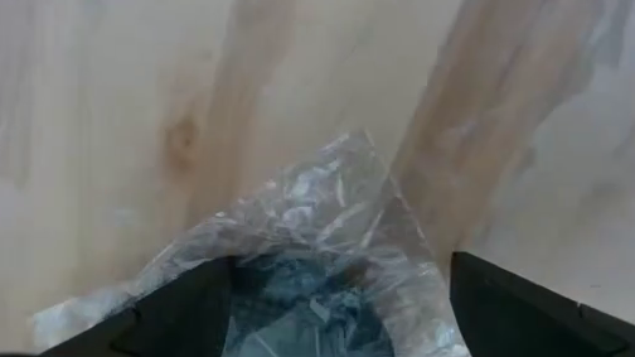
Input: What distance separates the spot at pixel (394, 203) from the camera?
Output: About 3.9 in
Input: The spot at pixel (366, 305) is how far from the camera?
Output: About 4.3 in
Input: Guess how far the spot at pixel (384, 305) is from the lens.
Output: About 4.3 in
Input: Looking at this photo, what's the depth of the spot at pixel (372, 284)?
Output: About 4.2 in
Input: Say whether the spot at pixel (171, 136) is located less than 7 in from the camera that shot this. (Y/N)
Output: Y
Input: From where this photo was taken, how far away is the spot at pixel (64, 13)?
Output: About 3.6 in
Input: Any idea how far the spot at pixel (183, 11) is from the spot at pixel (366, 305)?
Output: About 3.3 in
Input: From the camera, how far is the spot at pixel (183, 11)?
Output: About 3.5 in
